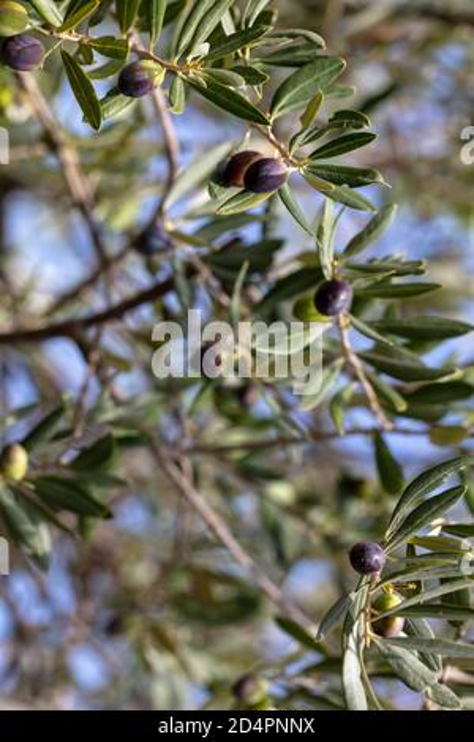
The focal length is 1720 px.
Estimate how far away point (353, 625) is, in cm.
70.9
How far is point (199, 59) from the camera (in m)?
0.707
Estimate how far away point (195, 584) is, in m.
1.124
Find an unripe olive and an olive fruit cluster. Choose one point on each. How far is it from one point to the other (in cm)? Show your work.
Unripe olive: at (387, 621), depth ≈ 72.0 cm
Olive fruit cluster: at (255, 172), depth ≈ 69.8 cm
Offset in the image plane ≈ 19.3 cm
Depth offset = 72.0 - 69.8 = 2.2 cm
Straight-line distance = √(offset in the image plane² + depth offset²) = √(19.3² + 2.2²) = 19.4 cm
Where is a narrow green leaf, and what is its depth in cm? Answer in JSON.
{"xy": [403, 368], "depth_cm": 83.6}
